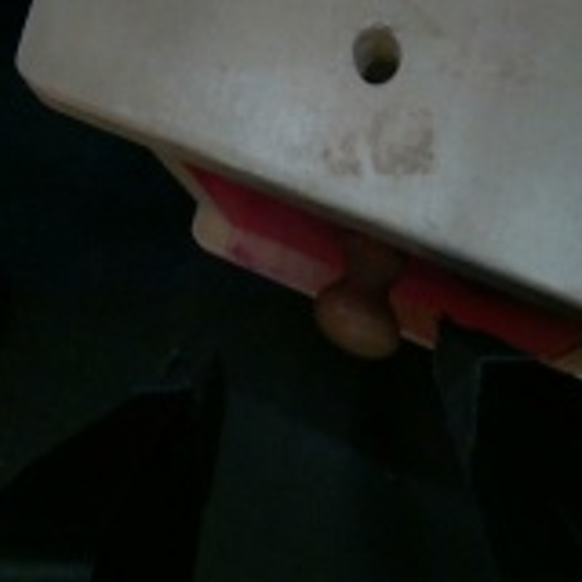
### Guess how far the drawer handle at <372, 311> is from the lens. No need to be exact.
Roughly 15cm from the viewpoint.

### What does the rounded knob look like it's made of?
Probably wood

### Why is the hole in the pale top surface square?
The hole isn't square; it is round.

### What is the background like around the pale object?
It is very dark, with hardly any detail visible.

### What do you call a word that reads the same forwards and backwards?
A palindrome

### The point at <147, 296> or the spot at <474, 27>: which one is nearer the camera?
The spot at <474, 27> sits closer.

